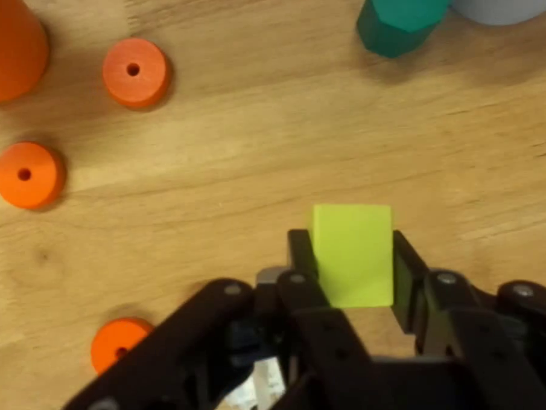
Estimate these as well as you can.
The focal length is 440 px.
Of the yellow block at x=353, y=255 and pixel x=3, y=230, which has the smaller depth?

The yellow block at x=353, y=255.

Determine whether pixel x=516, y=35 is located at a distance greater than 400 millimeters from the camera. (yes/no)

No.

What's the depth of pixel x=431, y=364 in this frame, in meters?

0.096 meters.

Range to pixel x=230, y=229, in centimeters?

25.1 centimeters.

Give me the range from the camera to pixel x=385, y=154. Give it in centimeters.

25.1 centimeters.

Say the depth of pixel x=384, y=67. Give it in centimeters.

25.2 centimeters.

